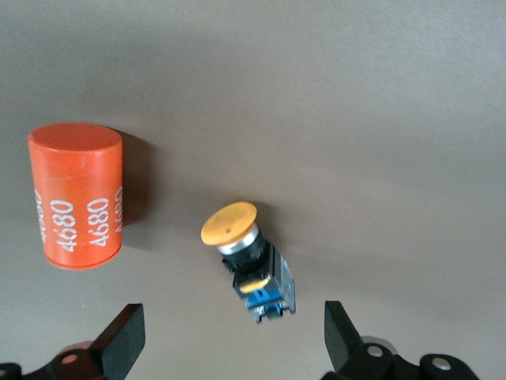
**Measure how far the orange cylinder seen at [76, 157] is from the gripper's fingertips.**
116mm

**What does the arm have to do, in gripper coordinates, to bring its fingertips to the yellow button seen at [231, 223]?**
left 5mm, up 42mm and forward 27mm

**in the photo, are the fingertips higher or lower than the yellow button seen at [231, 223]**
lower

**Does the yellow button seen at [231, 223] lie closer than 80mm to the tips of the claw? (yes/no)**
yes

